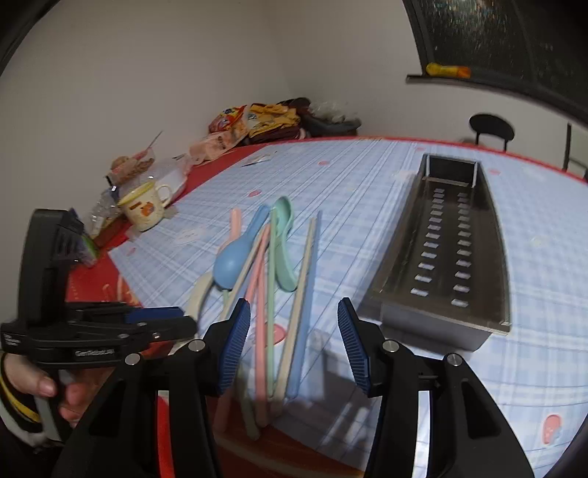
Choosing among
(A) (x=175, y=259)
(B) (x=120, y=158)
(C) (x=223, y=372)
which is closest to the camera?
(C) (x=223, y=372)

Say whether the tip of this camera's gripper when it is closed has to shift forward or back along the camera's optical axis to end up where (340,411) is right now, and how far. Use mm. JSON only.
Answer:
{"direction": "back", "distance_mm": 18}

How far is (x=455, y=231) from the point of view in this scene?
201 millimetres

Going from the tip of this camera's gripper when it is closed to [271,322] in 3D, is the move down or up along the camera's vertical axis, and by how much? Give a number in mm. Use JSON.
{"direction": "down", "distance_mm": 28}

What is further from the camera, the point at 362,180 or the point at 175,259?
the point at 362,180

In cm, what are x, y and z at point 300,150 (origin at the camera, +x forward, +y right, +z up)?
(56.7, 2.2, 25.1)

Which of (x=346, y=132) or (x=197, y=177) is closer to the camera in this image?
(x=197, y=177)

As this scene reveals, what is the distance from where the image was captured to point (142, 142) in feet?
2.12

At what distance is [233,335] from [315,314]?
4.07 inches

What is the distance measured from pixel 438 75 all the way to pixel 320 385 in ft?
4.37

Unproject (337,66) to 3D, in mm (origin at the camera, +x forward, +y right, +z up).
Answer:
(991, 258, 1029)

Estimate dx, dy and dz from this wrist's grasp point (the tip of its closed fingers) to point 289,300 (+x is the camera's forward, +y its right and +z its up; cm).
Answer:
(6.7, -0.4, -1.3)

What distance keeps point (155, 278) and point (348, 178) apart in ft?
1.11

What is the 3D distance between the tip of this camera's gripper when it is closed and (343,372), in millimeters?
59

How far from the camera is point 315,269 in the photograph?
21.7 centimetres

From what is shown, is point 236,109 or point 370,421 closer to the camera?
point 370,421

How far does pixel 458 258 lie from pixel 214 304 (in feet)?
0.80

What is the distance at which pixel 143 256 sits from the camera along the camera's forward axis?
1.099 feet

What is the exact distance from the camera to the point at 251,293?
0.647 ft

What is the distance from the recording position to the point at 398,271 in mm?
169

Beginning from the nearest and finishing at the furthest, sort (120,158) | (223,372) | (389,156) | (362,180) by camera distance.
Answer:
(223,372) < (362,180) < (389,156) < (120,158)

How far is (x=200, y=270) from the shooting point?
26.1 cm

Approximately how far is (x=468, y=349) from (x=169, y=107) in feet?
3.46

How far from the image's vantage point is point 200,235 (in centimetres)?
33.1

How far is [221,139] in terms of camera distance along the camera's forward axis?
0.81 meters

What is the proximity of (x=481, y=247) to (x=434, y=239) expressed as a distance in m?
0.06

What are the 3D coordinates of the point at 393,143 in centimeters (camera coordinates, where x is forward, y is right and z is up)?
(47.5, 24.6, 24.7)
